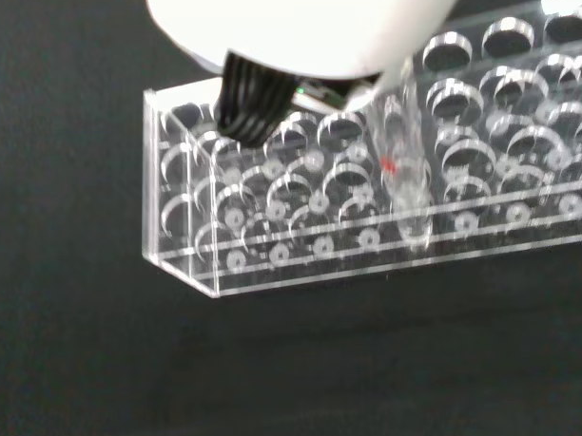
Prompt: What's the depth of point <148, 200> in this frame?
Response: Depth: 0.254 m.

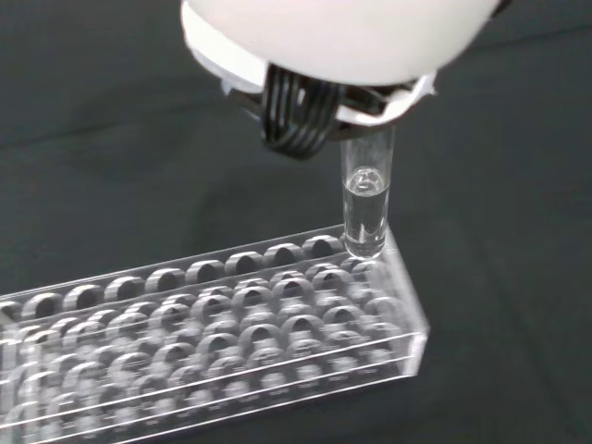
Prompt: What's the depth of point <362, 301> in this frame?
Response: Depth: 0.396 m.

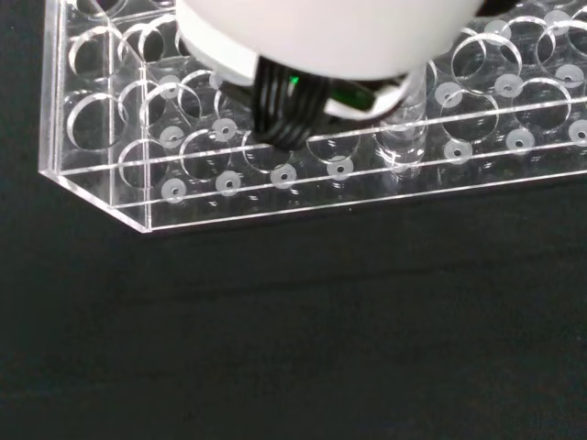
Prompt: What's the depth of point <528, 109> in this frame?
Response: Depth: 0.234 m.

